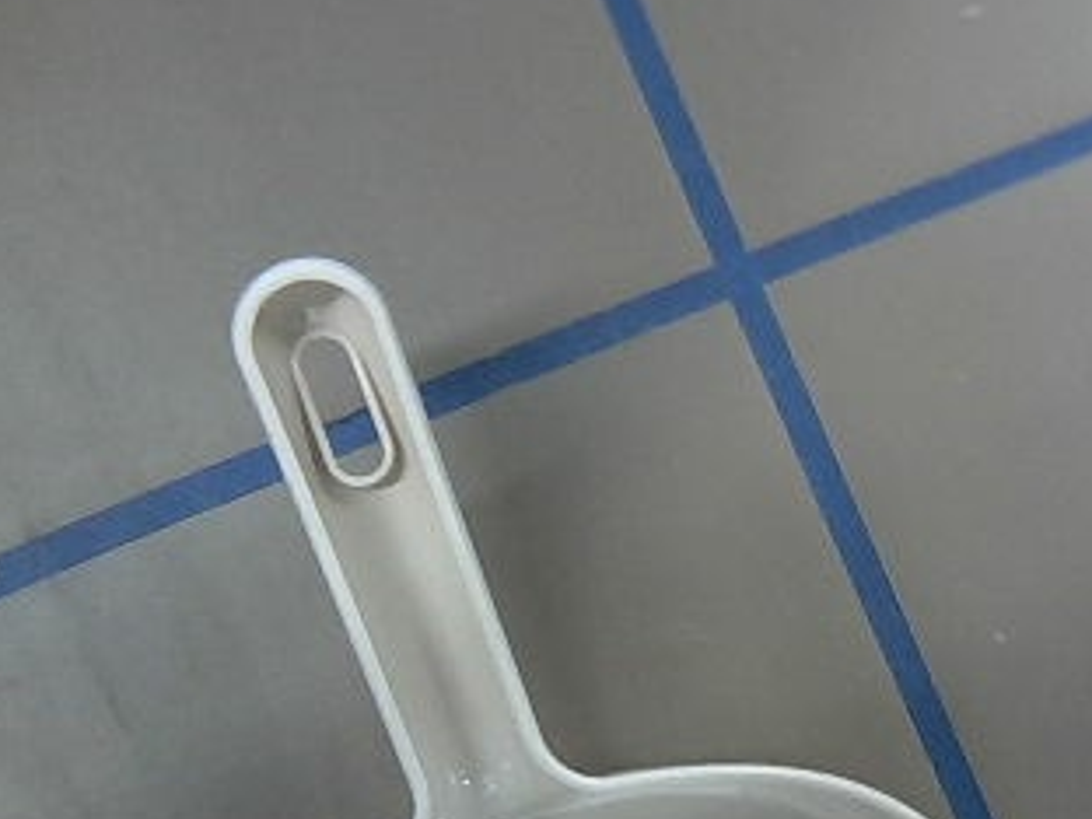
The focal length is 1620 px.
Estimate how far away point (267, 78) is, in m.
0.434
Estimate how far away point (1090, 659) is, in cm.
46.1
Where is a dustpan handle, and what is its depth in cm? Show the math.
Location: (379, 505)
Edges: (323, 573), (465, 522)
Span in pixels = √((465 - 323)² + (573 - 522)²) = 151 px
Physical span ≈ 3.8 cm
Distance from the camera = focal length · physical span / span in pixels = 1620 · 3.8 / 151 = 40.8 cm
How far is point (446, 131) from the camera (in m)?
0.442
